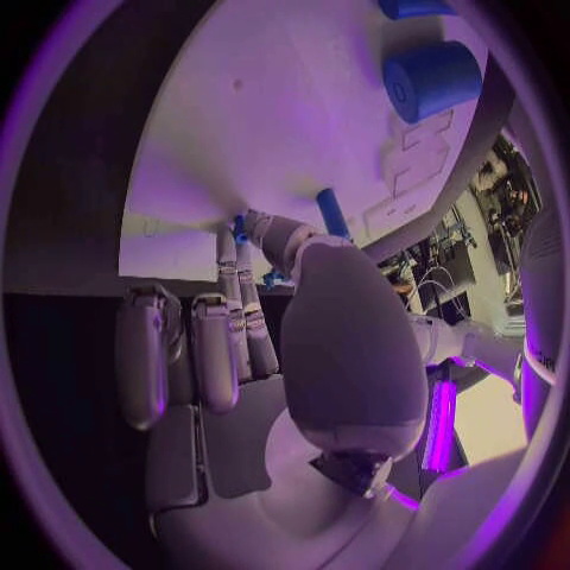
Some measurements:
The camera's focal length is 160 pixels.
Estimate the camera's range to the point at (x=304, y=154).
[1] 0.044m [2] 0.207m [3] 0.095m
3
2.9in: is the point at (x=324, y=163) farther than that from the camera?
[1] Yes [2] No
1
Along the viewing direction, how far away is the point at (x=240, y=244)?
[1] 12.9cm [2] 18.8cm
1
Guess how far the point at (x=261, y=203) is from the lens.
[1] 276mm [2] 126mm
2
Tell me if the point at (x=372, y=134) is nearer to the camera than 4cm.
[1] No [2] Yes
1
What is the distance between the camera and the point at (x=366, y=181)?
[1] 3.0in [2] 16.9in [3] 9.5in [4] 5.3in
4
